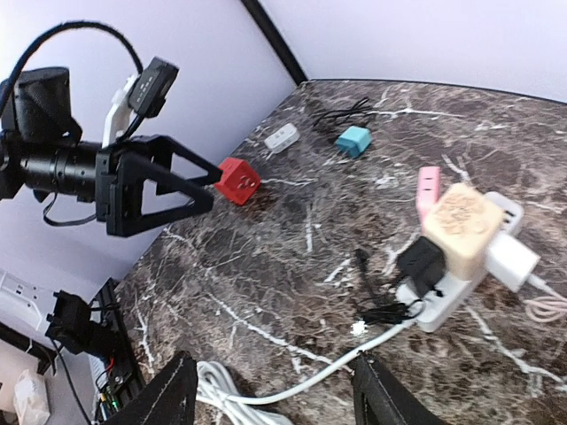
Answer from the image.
1. how far ahead along the gripper direction is the beige cube adapter at (463, 221)
Answer in inches.
5.0 in.
2. Is the black adapter at (422, 261) less than 4.3 in from where the fingers end?
Nope.
